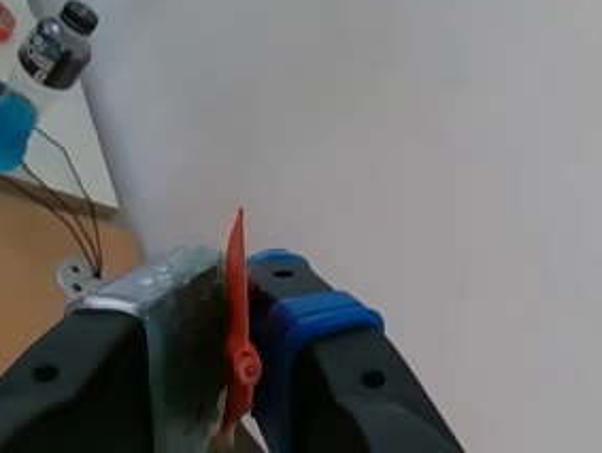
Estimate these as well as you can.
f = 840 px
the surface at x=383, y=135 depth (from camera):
32.1 in
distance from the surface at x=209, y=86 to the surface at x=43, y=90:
7.8 in
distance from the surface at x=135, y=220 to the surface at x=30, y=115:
7.8 in
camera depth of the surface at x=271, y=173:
36.4 in
